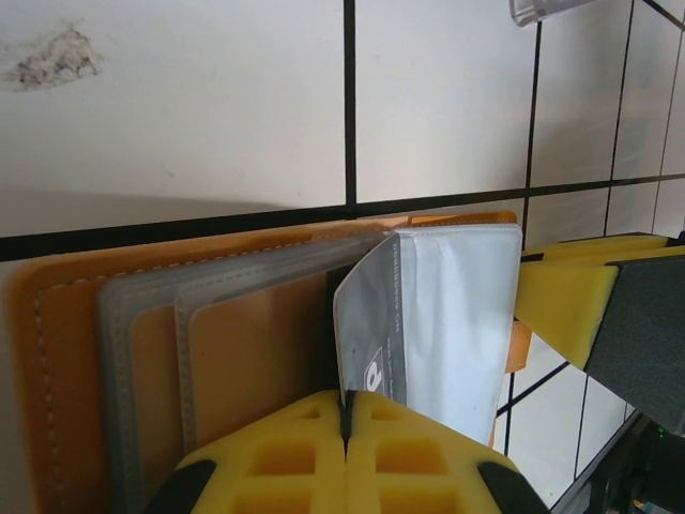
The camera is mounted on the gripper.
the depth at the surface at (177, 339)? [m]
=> 0.08 m.
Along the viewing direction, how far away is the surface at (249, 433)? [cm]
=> 7 cm.
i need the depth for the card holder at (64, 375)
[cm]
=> 7 cm.
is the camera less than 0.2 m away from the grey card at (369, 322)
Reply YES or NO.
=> YES.
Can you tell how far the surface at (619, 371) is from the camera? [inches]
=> 5 in.
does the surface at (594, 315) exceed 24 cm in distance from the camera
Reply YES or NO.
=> NO.
